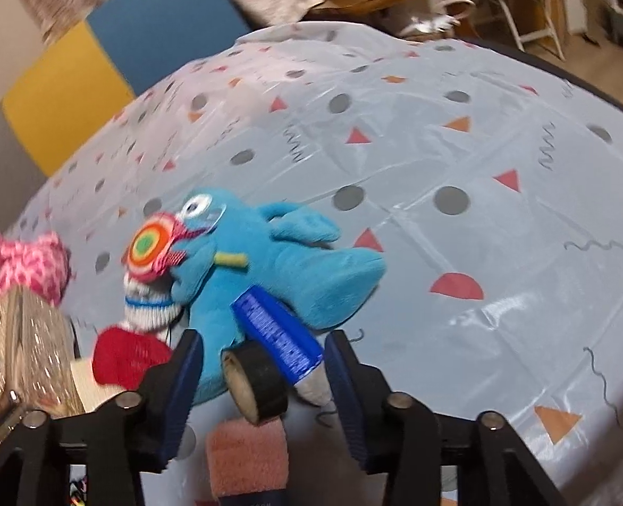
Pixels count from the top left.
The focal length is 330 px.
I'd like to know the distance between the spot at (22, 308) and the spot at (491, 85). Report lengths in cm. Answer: ~58.4 cm
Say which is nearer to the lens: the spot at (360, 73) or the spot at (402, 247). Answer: The spot at (402, 247)
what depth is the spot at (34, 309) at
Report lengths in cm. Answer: ~24.7 cm
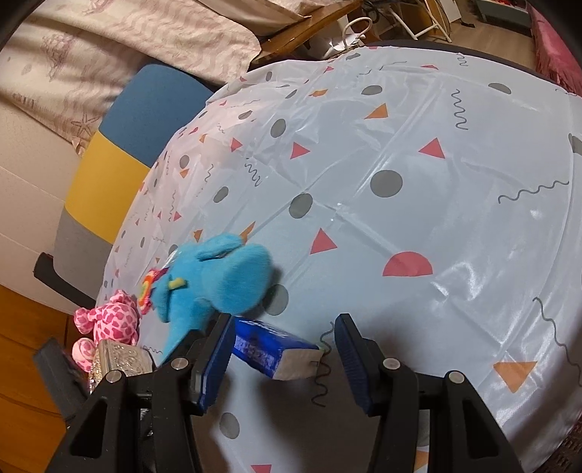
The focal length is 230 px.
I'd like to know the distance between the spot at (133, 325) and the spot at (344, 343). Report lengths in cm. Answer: ~43.5 cm
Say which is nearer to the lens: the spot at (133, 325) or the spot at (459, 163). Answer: The spot at (459, 163)
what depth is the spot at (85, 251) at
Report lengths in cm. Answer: ~74.6 cm
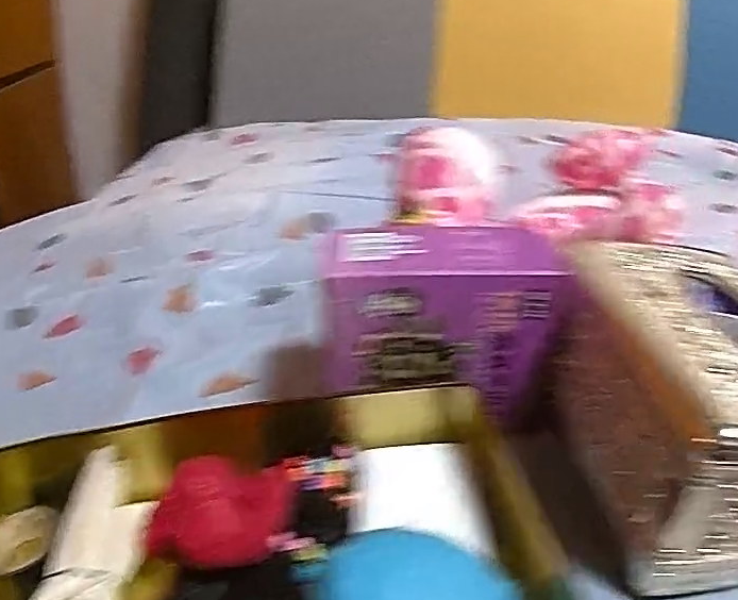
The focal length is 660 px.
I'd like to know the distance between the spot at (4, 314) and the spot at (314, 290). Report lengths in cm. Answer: ~29.0 cm
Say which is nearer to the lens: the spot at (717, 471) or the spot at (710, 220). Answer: The spot at (717, 471)
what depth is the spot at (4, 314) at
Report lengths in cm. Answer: ~53.1 cm
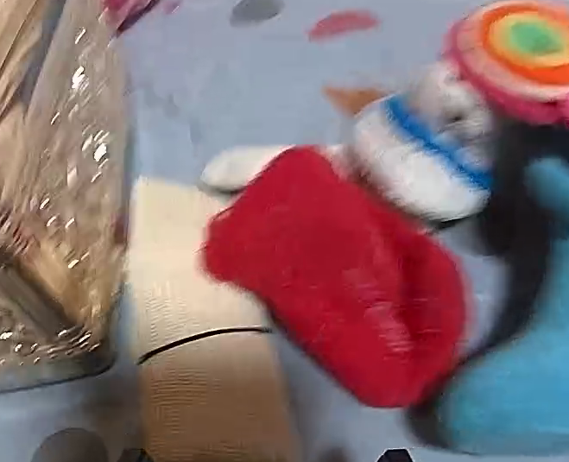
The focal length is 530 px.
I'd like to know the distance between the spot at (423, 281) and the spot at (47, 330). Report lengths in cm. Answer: ~11.4 cm
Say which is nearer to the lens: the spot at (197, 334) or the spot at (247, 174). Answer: The spot at (197, 334)
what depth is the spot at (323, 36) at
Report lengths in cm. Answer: ~28.0 cm
